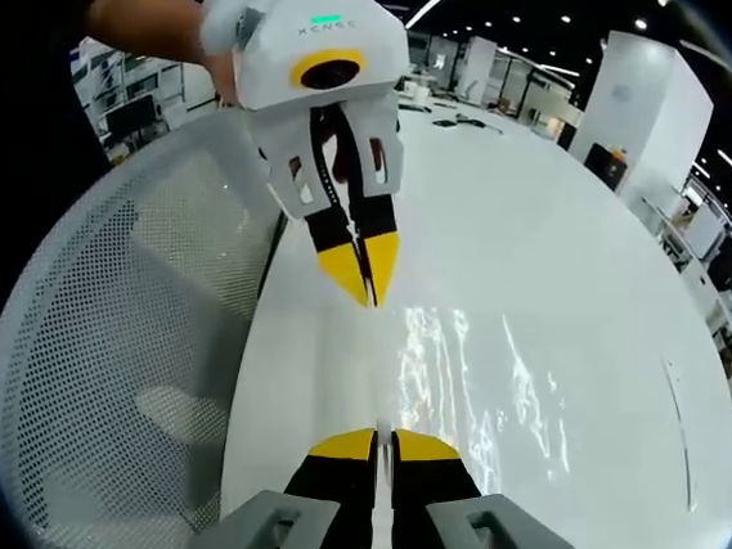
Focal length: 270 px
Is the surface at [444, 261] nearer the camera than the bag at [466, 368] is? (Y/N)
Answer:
N
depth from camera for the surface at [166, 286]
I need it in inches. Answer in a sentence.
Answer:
The surface at [166, 286] sits 6.7 inches from the camera.
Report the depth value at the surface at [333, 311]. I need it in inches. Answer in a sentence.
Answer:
The picture puts the surface at [333, 311] at a depth of 9.2 inches.
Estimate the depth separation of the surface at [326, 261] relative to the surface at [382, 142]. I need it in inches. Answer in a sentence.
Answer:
Along the viewing axis, the surface at [326, 261] lies beyond the surface at [382, 142] by 0.9 inches.
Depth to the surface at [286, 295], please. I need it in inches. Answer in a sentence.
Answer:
The depth of the surface at [286, 295] is 9.5 inches.
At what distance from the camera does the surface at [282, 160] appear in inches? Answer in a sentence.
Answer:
The surface at [282, 160] sits 5.1 inches from the camera.
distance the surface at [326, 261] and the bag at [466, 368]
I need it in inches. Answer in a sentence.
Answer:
The direct distance between the surface at [326, 261] and the bag at [466, 368] works out to 5.8 inches.
